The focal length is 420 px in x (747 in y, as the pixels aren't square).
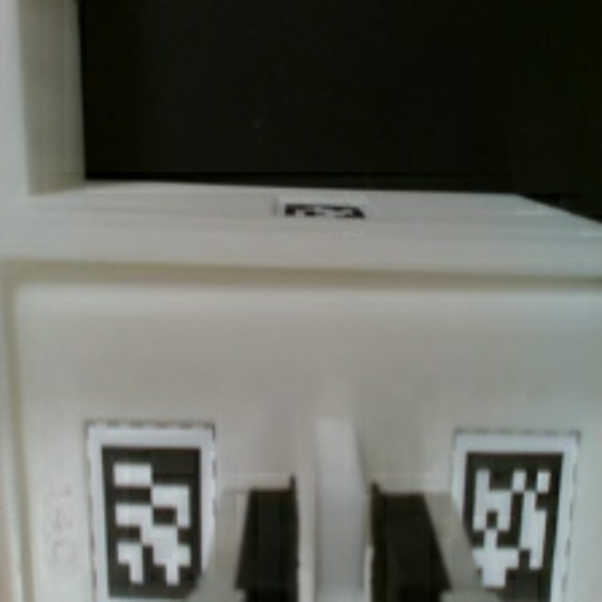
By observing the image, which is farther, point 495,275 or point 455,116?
point 455,116

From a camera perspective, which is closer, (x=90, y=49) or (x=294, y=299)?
(x=294, y=299)

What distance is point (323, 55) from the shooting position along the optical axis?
0.131 meters

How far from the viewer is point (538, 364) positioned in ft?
0.274

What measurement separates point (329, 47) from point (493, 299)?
2.80 inches

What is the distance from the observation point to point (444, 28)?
131 mm

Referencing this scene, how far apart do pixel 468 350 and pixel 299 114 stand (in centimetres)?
7.1

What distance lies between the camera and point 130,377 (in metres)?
0.084

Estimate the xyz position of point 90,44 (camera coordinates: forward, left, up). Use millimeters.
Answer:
(128, 65, 43)

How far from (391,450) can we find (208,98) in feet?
0.275

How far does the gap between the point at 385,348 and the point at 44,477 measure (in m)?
0.070

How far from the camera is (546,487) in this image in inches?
3.43

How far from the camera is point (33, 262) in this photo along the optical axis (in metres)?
0.080

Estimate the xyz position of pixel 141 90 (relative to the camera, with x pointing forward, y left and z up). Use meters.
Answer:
(0.130, 0.050, 0.036)

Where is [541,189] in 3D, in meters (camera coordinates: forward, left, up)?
(0.137, -0.076, 0.019)

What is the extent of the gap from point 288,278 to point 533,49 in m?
0.098

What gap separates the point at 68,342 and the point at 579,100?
0.148 m

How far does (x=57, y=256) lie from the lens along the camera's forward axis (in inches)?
3.16

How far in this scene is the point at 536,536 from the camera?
8.9cm

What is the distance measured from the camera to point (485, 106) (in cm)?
13.4

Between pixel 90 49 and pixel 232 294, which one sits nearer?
pixel 232 294
